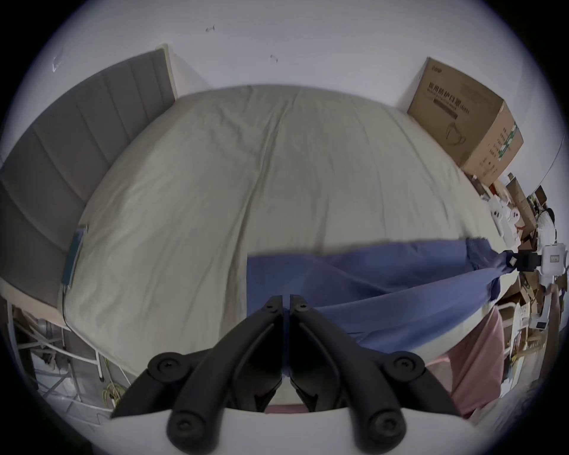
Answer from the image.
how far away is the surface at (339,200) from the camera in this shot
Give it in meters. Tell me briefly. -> Depth: 0.286 m.
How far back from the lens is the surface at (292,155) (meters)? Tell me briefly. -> Looks like 0.343 m.
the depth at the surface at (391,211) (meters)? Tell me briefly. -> 0.286 m.
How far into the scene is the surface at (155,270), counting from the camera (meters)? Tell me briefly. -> Around 0.201 m.
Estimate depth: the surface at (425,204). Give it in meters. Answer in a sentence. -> I'd estimate 0.308 m.
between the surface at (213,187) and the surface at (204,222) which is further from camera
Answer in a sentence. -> The more distant is the surface at (213,187).
